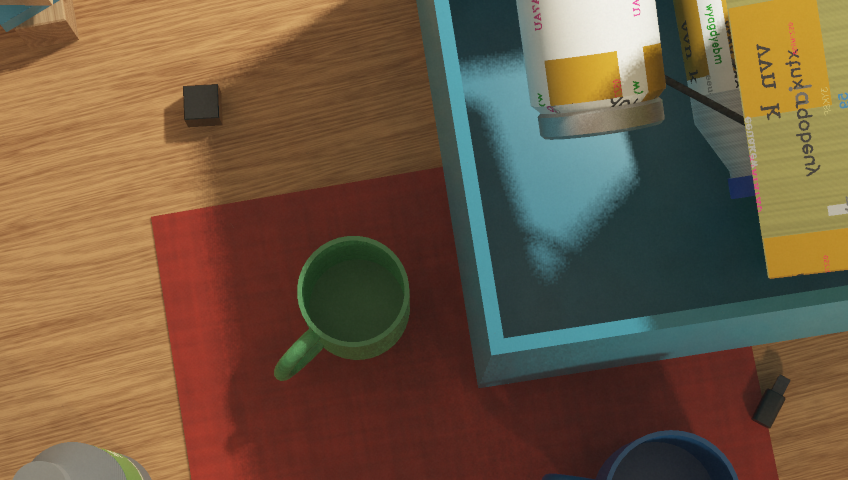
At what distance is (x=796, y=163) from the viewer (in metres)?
0.93

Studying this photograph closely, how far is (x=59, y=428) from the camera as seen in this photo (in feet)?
4.01

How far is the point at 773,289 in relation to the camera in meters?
1.23

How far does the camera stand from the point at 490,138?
1.25m

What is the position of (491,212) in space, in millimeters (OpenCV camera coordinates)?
(45, -18, 1242)

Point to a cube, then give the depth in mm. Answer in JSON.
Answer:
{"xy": [202, 105], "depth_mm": 1233}

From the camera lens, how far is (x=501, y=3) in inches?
49.80

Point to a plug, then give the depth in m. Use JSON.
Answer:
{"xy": [771, 403], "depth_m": 1.214}

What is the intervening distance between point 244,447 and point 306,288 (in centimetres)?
11.8

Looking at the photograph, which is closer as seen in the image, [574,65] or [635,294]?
[574,65]

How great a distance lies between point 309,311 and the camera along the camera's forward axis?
1.23 metres

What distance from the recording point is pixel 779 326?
1.11m

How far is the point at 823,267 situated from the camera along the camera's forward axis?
3.035 feet

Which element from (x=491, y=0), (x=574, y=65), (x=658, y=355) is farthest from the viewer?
(x=491, y=0)

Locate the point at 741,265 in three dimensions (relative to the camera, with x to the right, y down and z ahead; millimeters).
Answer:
(212, 17, 1236)

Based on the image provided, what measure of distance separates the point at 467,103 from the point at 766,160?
0.36m

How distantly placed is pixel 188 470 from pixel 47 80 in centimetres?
28.2

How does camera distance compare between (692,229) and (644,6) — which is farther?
(692,229)

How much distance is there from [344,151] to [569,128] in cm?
24.2
